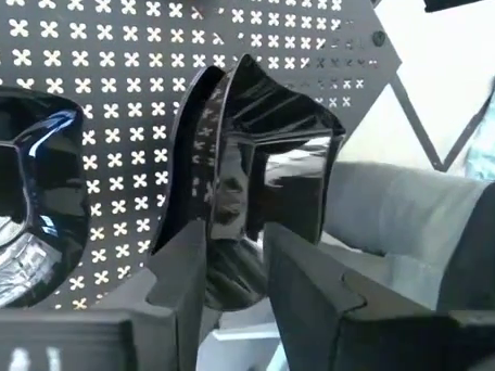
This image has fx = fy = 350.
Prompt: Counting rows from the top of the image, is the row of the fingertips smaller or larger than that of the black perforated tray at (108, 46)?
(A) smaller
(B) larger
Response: B

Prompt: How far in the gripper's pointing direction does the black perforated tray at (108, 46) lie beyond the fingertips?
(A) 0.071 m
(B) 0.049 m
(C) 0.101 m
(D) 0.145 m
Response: A

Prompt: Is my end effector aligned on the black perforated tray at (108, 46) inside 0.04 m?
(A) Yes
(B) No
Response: B

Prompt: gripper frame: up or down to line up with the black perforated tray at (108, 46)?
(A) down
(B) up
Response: B

